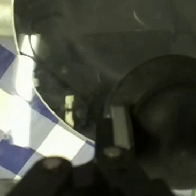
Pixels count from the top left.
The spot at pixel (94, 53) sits 210 mm from the camera.
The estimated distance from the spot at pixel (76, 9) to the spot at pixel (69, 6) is 4 mm.
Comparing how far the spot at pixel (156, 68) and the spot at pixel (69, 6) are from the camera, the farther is the spot at pixel (69, 6).
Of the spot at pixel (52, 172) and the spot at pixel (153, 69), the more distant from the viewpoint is the spot at pixel (153, 69).
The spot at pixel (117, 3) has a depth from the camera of 201 mm.
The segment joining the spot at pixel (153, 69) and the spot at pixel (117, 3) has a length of 54 mm.
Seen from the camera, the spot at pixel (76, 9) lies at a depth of 203 mm.
